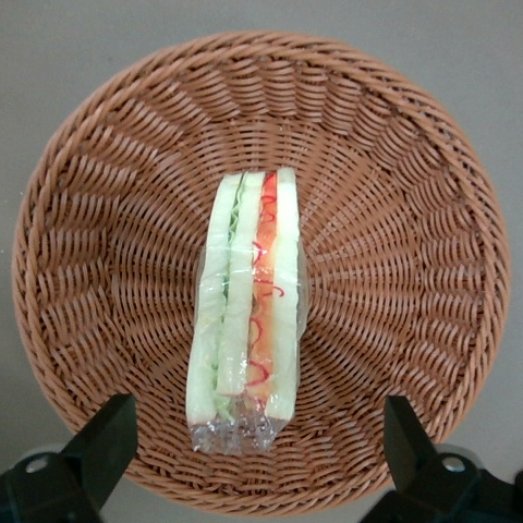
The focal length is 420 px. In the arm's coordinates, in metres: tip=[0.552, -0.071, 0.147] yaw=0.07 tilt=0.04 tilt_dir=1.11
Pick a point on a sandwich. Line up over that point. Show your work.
Sandwich: pixel (245, 312)
Spot straight below the gripper: (265, 379)
Error right in the picture: about -0.009 m
Error up in the picture: about 0.027 m
Picture right, in the arm's axes = (cos(yaw), sin(yaw)) = (cos(0.07), sin(0.07)) = (0.998, 0.070)
Picture up, in the arm's axes = (-sin(yaw), cos(yaw)) = (-0.070, 0.998)
Move = error right * picture right + error up * picture up = -0.009 * (0.998, 0.070) + 0.027 * (-0.070, 0.998) = (-0.011, 0.026) m
Goal = tip + move = (0.552, -0.071) + (-0.011, 0.026) = (0.541, -0.045) m
Length of the move = sqrt((-0.011)^2 + 0.026^2) = 0.028 m
Already lined up (within 0.02 m)? 0.028 >= 0.02, so no
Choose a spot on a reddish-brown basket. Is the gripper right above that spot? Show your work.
Reddish-brown basket: pixel (411, 272)
Spot straight below the gripper: (265, 379)
Error right in the picture: about 0.096 m
Error up in the picture: about 0.030 m
Picture right, in the arm's axes = (cos(yaw), sin(yaw)) = (cos(0.07), sin(0.07)) = (0.998, 0.070)
Picture up, in the arm's axes = (-sin(yaw), cos(yaw)) = (-0.070, 0.998)
Move = error right * picture right + error up * picture up = 0.096 * (0.998, 0.070) + 0.030 * (-0.070, 0.998) = (0.094, 0.037) m
Goal = tip + move = (0.552, -0.071) + (0.094, 0.037) = (0.646, -0.034) m
Length of the move = sqrt(0.094^2 + 0.037^2) = 0.101 m
Lined up (within 0.02 m)? 0.101 >= 0.02, so no
